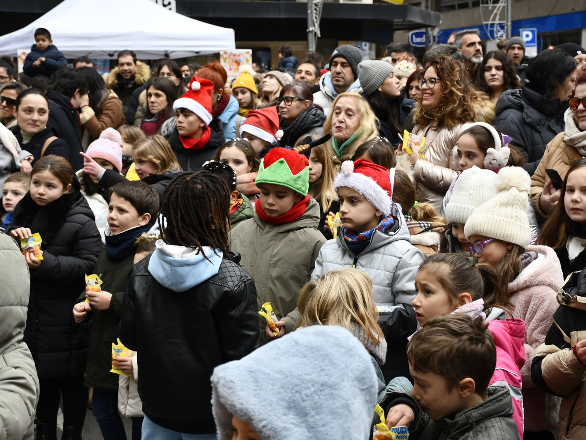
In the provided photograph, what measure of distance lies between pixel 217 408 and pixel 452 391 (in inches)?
44.4

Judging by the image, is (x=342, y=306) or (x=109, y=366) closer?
(x=342, y=306)

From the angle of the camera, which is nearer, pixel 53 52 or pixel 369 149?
pixel 369 149

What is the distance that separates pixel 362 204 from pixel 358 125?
1771 mm

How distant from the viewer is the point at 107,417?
407 centimetres

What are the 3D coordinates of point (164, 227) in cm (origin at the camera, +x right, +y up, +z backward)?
(-67, -4, -322)

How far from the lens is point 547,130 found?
5.28 metres

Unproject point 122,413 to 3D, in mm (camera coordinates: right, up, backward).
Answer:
(-1036, -1177, -3786)

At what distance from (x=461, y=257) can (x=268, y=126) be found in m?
3.28

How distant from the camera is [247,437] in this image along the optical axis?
1527 millimetres

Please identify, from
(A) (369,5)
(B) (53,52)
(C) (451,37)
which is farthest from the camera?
(A) (369,5)

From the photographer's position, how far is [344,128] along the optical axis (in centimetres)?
517

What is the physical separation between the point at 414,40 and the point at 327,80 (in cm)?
2463

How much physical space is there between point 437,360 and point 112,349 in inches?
85.4

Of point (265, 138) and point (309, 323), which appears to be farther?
point (265, 138)

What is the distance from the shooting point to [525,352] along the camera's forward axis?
10.3 feet

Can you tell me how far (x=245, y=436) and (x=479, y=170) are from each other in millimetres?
2799

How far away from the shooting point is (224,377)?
1472mm

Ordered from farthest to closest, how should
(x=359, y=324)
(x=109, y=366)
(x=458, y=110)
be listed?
(x=458, y=110), (x=109, y=366), (x=359, y=324)

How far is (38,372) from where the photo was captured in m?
4.18

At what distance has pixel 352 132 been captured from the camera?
5.19 meters

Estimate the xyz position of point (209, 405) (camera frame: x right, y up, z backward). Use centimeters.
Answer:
(-39, -86, -289)

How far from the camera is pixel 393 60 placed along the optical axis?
10405 millimetres
